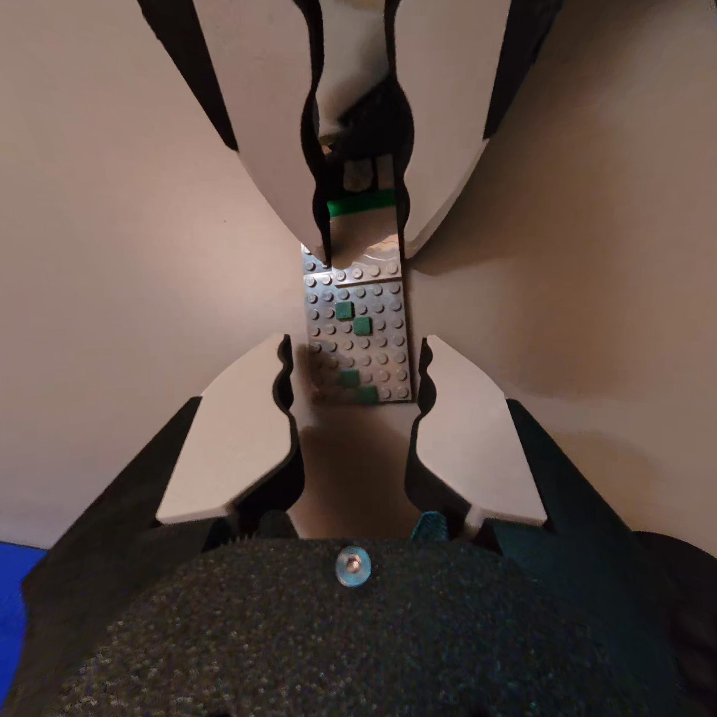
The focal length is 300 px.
What depth would a depth sensor at the camera report for the grey studded plate at (359,334)? No need to be exact. The grey studded plate at (359,334) sits about 14 centimeters away.
Of the pale bench at (136,271) and the bright green strip at (360,203), which sits deeper in the scene? I think the pale bench.
How far away from the viewer does pixel (214,84) sit? No need to be exact. Pixel (214,84) sits about 8 centimeters away.
Answer this for the image: pixel (58,47) closer to the camera than pixel (342,269)? Answer yes or no. no
Can you tell if pixel (305,144) is closer to the camera than pixel (232,354)? Answer yes or no. yes
Compute the norm of the vector from the grey studded plate at (359,334) to pixel (232,354). No need to be exact. Best guess: 7 centimeters.
Tell me how far into the scene pixel (696,164) sits, measured from the camera. No need to be exact. It's roughly 13 centimeters from the lens.
Along the viewing direction, how far away is pixel (582,219)? No need to be exact. I'd estimate 14 centimeters.
